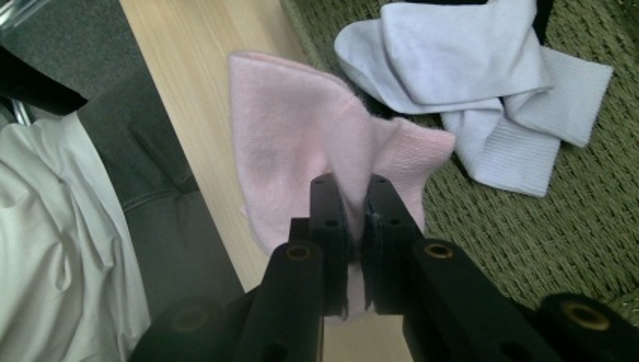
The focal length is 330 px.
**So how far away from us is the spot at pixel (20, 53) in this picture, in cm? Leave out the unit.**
115.9

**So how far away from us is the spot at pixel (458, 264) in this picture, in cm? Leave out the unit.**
6.5

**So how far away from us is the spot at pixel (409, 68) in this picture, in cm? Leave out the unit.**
26.7

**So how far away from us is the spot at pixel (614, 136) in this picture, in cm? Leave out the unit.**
26.9

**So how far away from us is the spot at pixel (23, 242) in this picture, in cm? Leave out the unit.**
34.4

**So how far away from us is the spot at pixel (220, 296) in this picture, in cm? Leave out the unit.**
42.3

